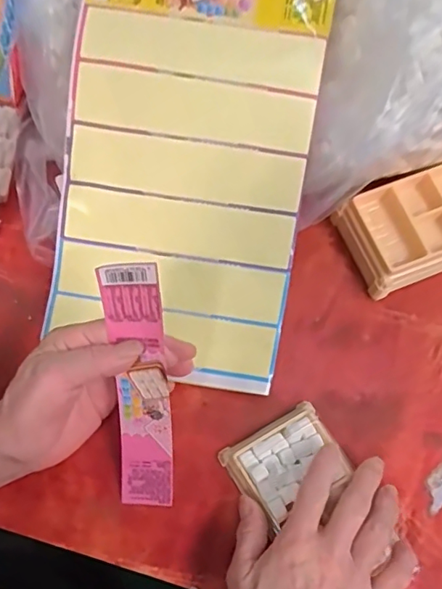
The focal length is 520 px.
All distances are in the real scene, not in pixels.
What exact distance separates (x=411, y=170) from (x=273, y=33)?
142mm

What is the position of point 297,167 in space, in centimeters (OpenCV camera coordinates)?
(5.4, -7.7, 41.0)

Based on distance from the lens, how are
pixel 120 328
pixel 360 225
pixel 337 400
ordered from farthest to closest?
pixel 360 225 > pixel 337 400 > pixel 120 328

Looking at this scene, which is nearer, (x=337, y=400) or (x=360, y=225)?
(x=337, y=400)

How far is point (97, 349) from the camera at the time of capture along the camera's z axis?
32.5 cm

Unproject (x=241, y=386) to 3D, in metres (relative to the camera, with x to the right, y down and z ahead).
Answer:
(0.016, 0.076, 0.386)

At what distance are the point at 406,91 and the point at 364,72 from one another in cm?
3.1

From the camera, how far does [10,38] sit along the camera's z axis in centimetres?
42.5

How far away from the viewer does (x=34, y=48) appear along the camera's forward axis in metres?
0.440

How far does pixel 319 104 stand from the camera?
427 millimetres

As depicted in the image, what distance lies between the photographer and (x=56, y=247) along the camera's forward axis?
418mm

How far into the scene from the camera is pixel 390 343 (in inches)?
16.39

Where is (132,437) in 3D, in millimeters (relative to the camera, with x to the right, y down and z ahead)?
(-62, 105, 348)

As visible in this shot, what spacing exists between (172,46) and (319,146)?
0.124 metres

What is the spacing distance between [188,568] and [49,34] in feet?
1.302

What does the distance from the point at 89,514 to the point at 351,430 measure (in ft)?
0.677

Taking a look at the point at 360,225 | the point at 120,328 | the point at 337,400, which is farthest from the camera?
the point at 360,225

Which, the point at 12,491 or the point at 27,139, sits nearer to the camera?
the point at 12,491

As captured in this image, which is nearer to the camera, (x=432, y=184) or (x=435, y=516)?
(x=435, y=516)

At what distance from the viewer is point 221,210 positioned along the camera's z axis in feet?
1.354

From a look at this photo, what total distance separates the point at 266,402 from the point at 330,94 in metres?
0.224

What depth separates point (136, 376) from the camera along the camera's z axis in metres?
0.342

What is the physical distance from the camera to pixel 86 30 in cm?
43.4
